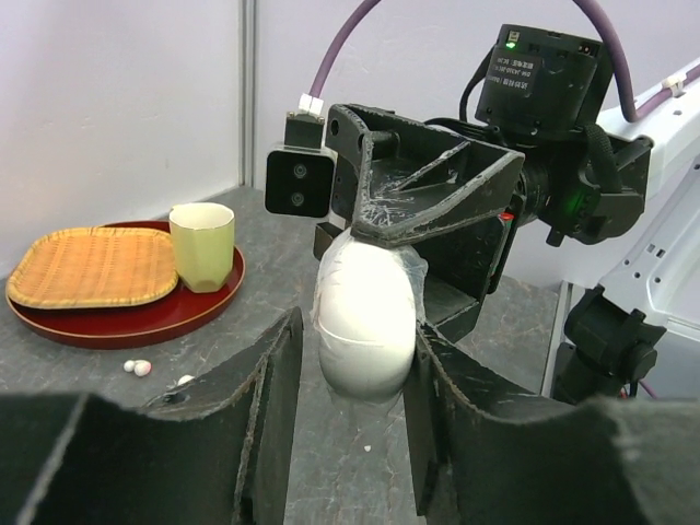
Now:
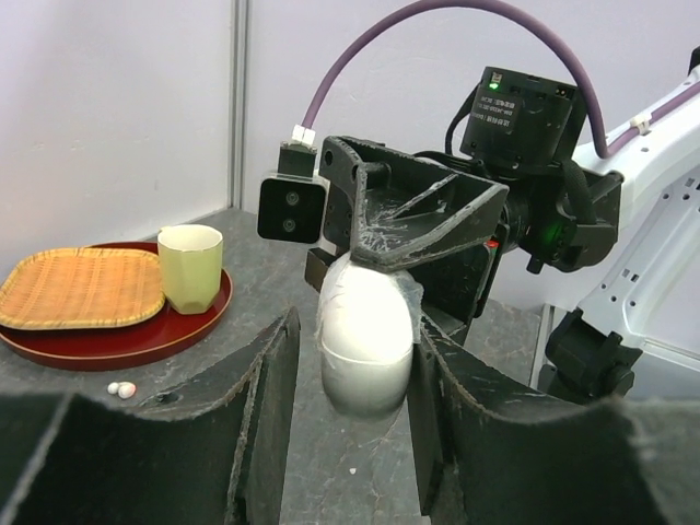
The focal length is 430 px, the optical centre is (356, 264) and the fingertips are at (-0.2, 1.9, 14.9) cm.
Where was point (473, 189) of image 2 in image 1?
[486, 158]
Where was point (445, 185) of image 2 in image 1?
[456, 154]
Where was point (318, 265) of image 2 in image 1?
[326, 240]
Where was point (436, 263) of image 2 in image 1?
[447, 236]
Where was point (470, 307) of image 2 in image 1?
[483, 284]
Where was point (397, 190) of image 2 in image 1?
[407, 160]
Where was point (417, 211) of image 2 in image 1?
[425, 182]
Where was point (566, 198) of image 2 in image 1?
[589, 165]
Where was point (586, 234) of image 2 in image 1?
[611, 204]
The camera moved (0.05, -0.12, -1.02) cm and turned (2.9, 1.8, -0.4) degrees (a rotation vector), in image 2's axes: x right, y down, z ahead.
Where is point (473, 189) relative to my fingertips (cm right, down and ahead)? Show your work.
Match in image 1: (486, 158)
Lens distortion: small
Without the rotation = (486, 158) rotated by (-2.9, -1.8, 0.4) degrees = (471, 182)
Disparity in y = 182 − 189 = -7 px, too small to triangulate
Depth by eye ≈ 18.0 cm
Right of the camera = (x − centre x) × depth / focal length = (473 − 356) × 18.0 / 430 = 4.9 cm
Down from the camera = (y − centre y) × depth / focal length = (189 − 264) × 18.0 / 430 = -3.1 cm
From the fingertips = (right, down, depth) − fingertips = (4.9, -3.1, 18.0) − (-0.2, 1.9, 14.9) = (5.1, -5.0, 3.1) cm
Between the fingers? no
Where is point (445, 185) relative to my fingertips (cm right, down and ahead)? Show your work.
Match in image 1: (456, 154)
Lens distortion: small
Without the rotation = (456, 154) rotated by (-2.9, -1.8, 0.4) degrees = (441, 178)
Disparity in y = 178 − 185 = -7 px, too small to triangulate
Depth by eye ≈ 18.2 cm
Right of the camera = (x − centre x) × depth / focal length = (445 − 356) × 18.2 / 430 = 3.8 cm
Down from the camera = (y − centre y) × depth / focal length = (185 − 264) × 18.2 / 430 = -3.3 cm
From the fingertips = (right, down, depth) − fingertips = (3.8, -3.3, 18.2) − (-0.2, 1.9, 14.9) = (4.0, -5.2, 3.3) cm
Between the fingers? no
